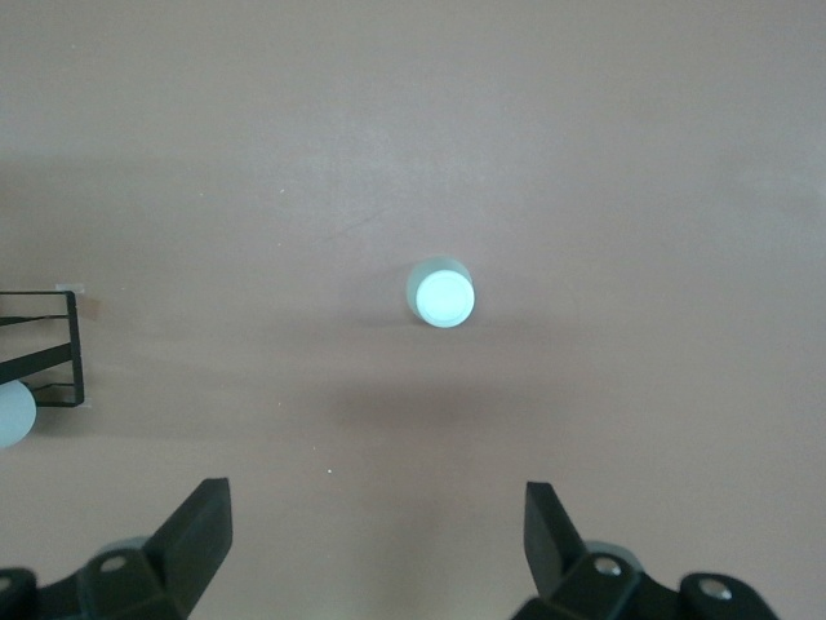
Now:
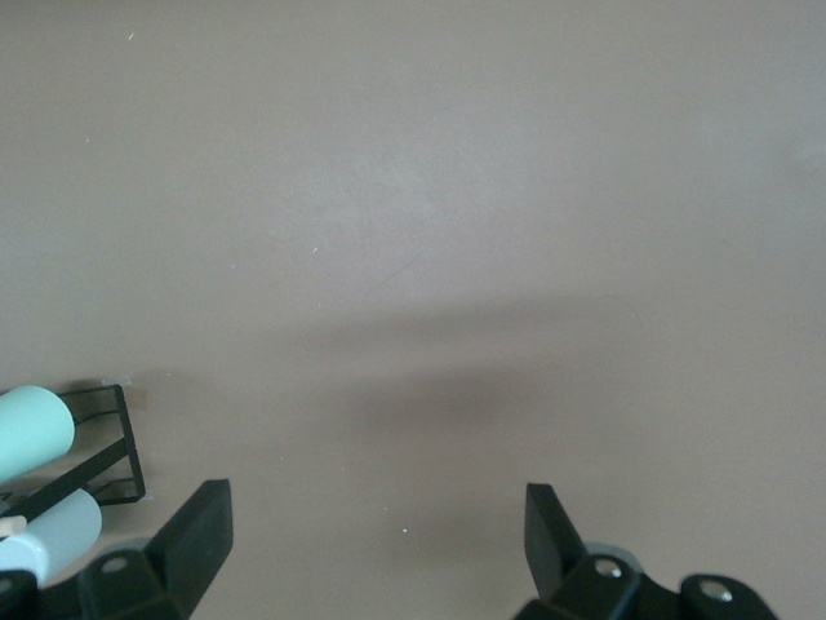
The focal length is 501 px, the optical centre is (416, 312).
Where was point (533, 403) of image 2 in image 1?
[467, 368]
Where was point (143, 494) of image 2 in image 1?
[82, 401]
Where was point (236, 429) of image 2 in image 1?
[181, 351]
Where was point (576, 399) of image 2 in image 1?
[507, 370]
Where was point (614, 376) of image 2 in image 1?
[545, 354]
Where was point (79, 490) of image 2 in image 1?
[15, 381]
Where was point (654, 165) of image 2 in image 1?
[611, 163]
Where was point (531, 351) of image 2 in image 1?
[471, 319]
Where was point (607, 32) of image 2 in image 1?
[586, 30]
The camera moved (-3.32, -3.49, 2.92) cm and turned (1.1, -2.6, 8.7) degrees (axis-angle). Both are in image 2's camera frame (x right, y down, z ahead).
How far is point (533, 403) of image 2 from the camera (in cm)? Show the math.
Same point in image 1: (467, 368)
Lens distortion: small
Without the rotation = (467, 368) rotated by (-1.1, 2.6, -8.7) degrees = (499, 368)
Parallax in y = 368 - 403 = -35 px
Pixels from centre = 368 - 312 = 56 px
Depth = (focal length × move down - pixels from centre × move ahead) / parallax = (501 × (-3.49) - 56 × 2.92) / (-35) = (-1748.49 - 163.52) / (-35) = -1912.01 / (-35) = 54.6 cm
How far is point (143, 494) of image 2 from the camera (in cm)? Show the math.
Same point in image 1: (82, 401)
Lens distortion: small
Without the rotation = (82, 401) rotated by (-1.1, 2.6, -8.7) degrees = (130, 455)
Parallax in y = 455 - 494 = -39 px
Pixels from centre = 455 - 312 = 143 px
Depth = (focal length × move down - pixels from centre × move ahead) / parallax = (501 × (-3.49) - 143 × 2.92) / (-39) = (-1748.49 - 417.56) / (-39) = -2166.05 / (-39) = 55.5 cm
